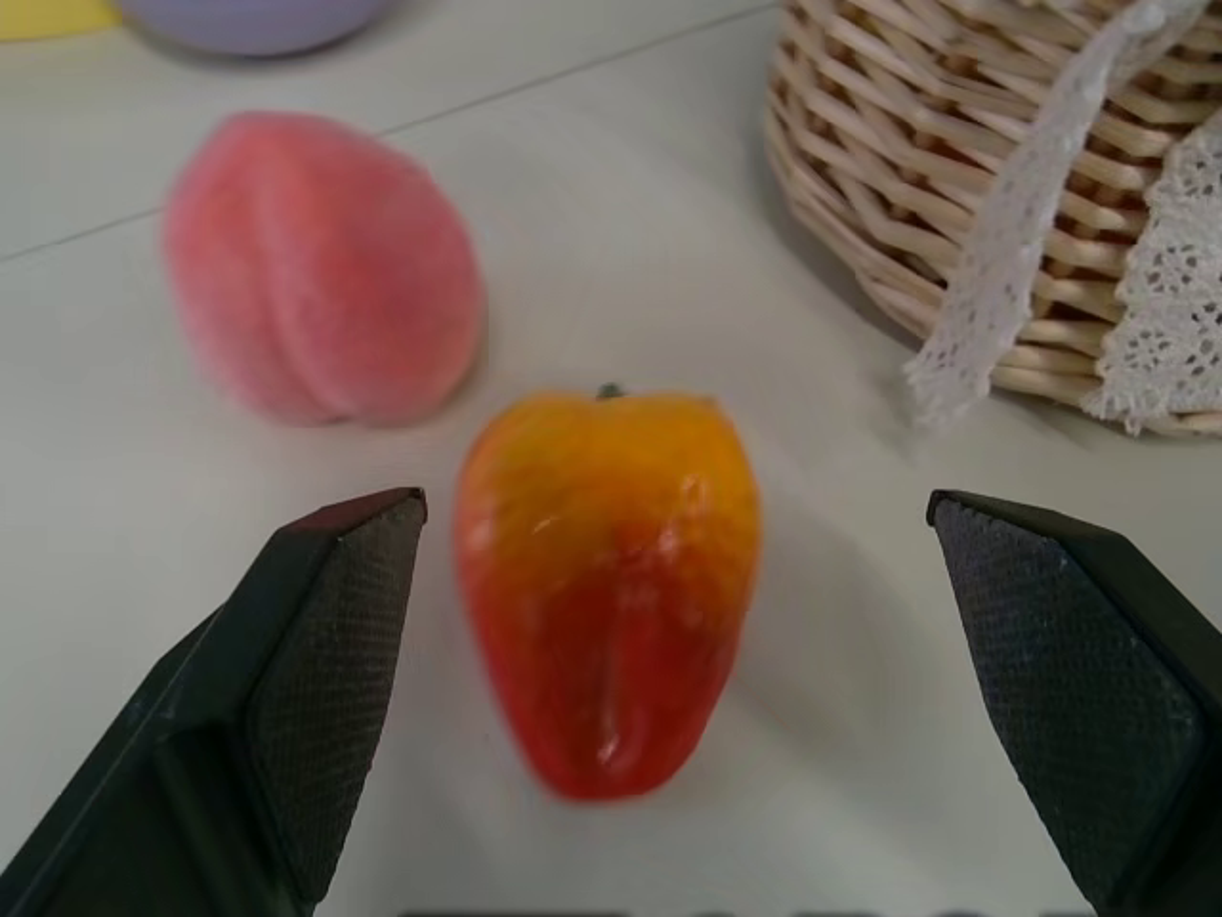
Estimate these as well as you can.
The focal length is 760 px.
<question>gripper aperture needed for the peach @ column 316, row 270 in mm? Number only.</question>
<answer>64</answer>
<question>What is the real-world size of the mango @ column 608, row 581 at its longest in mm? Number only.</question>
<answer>67</answer>
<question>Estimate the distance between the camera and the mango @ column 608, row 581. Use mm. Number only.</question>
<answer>113</answer>
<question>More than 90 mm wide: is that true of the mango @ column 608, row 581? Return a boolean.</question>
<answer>False</answer>
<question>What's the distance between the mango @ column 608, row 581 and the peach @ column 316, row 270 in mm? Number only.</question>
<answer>86</answer>
